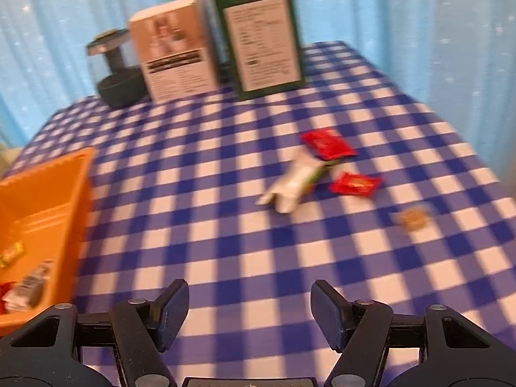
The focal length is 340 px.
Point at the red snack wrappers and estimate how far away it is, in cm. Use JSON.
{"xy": [356, 184], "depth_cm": 34.4}
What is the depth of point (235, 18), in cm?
46.6
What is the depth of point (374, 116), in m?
0.450
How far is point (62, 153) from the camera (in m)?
0.582
